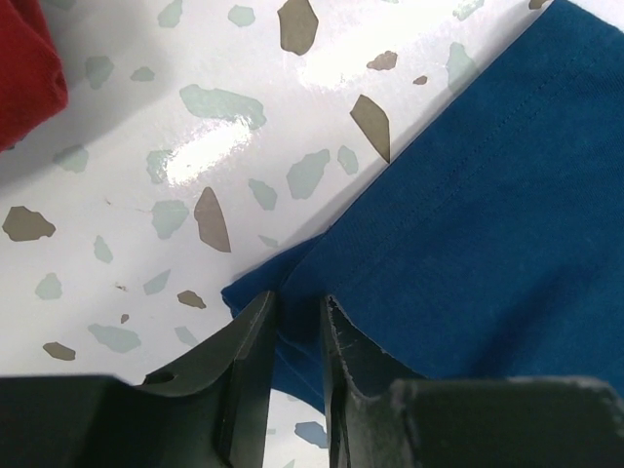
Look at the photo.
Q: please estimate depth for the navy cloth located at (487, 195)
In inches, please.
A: 5.7 inches.
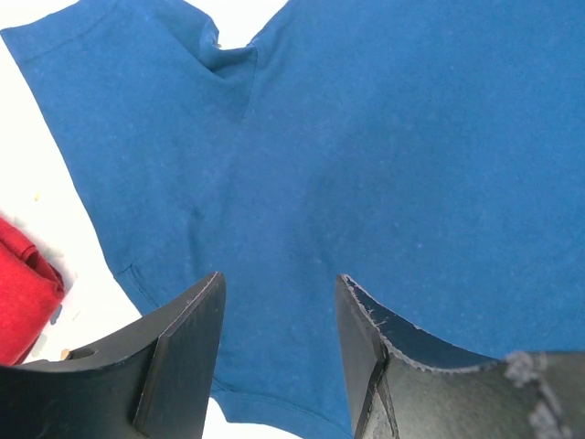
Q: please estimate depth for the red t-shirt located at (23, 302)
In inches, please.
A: 9.0 inches.
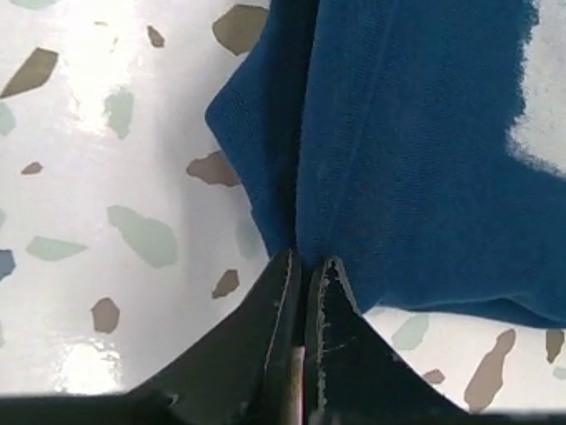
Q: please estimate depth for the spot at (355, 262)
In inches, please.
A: 6.9 inches.
